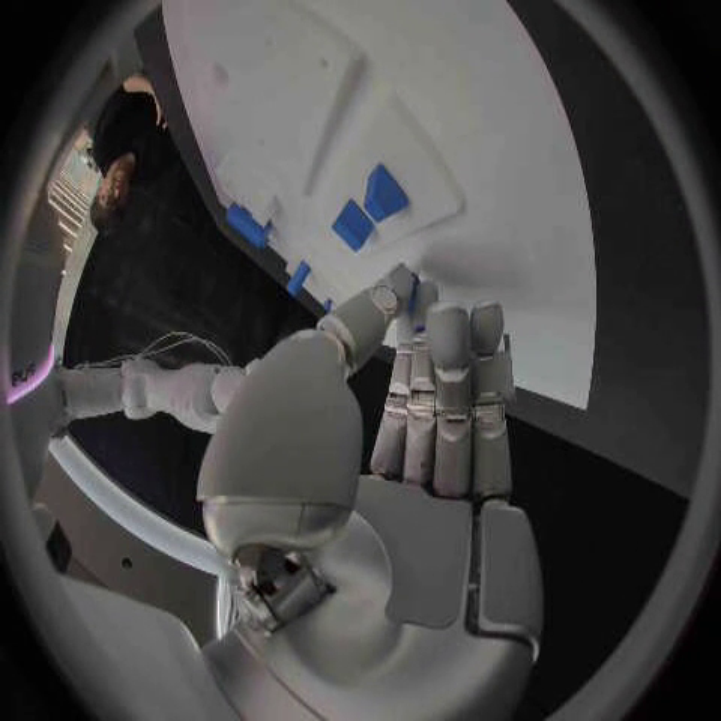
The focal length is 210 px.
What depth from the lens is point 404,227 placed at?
0.334ft

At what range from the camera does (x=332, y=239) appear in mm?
167

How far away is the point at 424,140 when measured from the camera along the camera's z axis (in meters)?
0.062

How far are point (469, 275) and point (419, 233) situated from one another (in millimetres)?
36

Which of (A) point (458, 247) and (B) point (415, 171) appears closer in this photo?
(B) point (415, 171)

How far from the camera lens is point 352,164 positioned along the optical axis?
8.7 cm

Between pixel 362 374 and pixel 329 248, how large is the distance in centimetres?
81.7

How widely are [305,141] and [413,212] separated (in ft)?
0.232

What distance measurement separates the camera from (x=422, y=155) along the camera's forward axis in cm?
6.3

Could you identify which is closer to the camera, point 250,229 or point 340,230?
point 340,230

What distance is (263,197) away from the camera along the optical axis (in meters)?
0.164

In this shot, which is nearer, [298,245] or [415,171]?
[415,171]

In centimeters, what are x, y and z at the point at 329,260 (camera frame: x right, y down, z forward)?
(-3.7, -8.6, 20.7)

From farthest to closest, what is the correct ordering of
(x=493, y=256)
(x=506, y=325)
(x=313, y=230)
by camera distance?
1. (x=313, y=230)
2. (x=506, y=325)
3. (x=493, y=256)

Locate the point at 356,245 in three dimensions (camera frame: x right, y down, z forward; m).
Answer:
(-0.004, -0.055, 0.114)

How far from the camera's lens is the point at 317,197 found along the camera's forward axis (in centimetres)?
12.9

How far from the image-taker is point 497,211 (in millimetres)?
68

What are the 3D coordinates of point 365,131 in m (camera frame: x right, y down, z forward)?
(0.001, -0.079, 0.067)

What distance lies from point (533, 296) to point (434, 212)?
0.215ft

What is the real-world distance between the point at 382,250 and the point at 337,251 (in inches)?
2.29

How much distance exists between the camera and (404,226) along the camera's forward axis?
0.101 metres

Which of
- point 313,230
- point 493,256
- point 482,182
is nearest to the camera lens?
point 482,182

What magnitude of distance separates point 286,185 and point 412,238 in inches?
4.25
